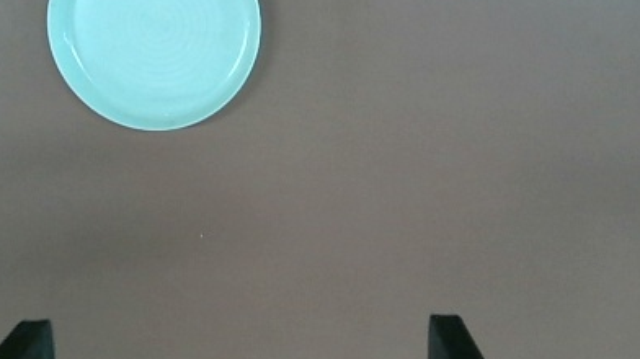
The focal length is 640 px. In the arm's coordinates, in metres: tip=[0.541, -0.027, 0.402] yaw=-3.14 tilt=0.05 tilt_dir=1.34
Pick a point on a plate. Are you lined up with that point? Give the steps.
Plate: pixel (154, 10)
Where the gripper would land: (279, 95)
Gap right in the picture: about -0.108 m
Gap up in the picture: about 0.078 m
Picture right, in the arm's axes = (cos(yaw), sin(yaw)) = (cos(-3.14), sin(-3.14)) = (-1.000, -0.002)
Picture up, in the arm's axes = (-sin(yaw), cos(yaw)) = (0.002, -1.000)
Move = gap right * picture right + gap up * picture up = -0.108 * (-1.000, -0.002) + 0.078 * (0.002, -1.000) = (0.108, -0.078) m
New position = tip + move = (0.541, -0.027) + (0.108, -0.078) = (0.649, -0.105) m
Length of the move = sqrt(0.108^2 + (-0.078)^2) = 0.133 m
Lined up (within 0.02 m)? 0.133 >= 0.02, so no
